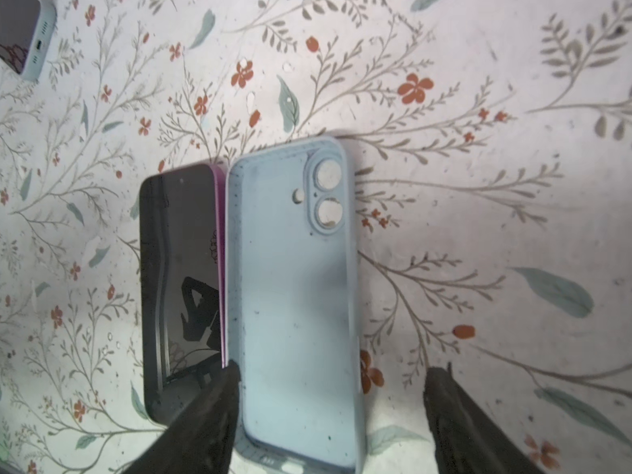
Of the surface at 198,402 and the surface at 314,17, the shallower in depth is the surface at 198,402.
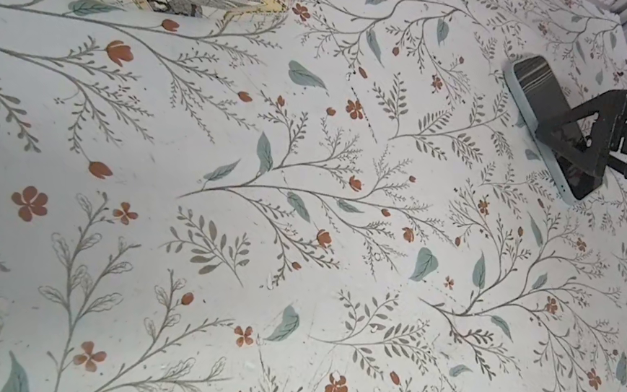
Of the surface at 340,138 and the surface at 133,66, the shallower in depth is the surface at 133,66.
